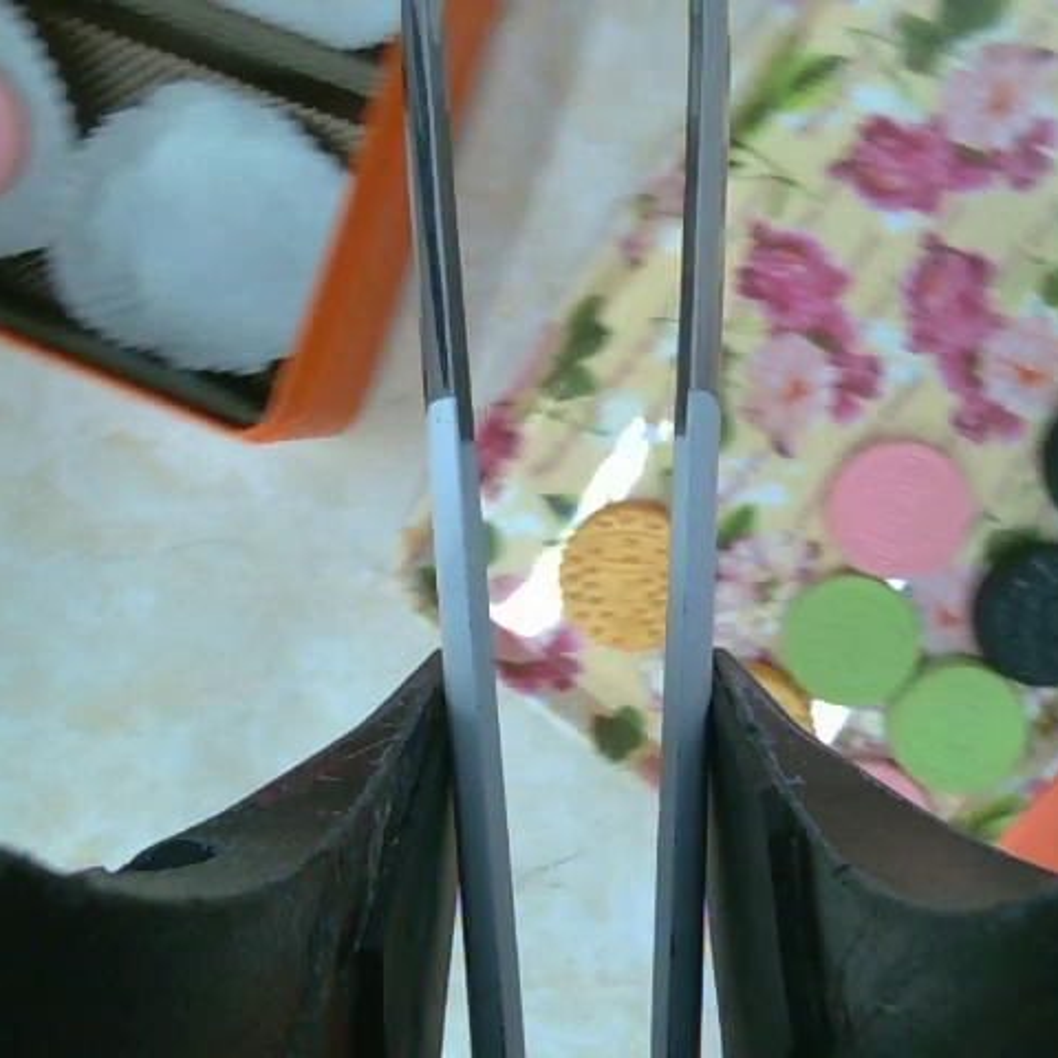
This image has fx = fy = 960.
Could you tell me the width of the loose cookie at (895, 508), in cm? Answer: 5 centimeters
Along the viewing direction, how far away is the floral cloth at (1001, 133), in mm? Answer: 292 millimeters
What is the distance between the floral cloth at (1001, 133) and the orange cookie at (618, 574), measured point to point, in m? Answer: 0.18 meters
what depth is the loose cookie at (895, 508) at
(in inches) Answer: 12 inches
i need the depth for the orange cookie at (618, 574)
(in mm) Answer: 308 millimeters
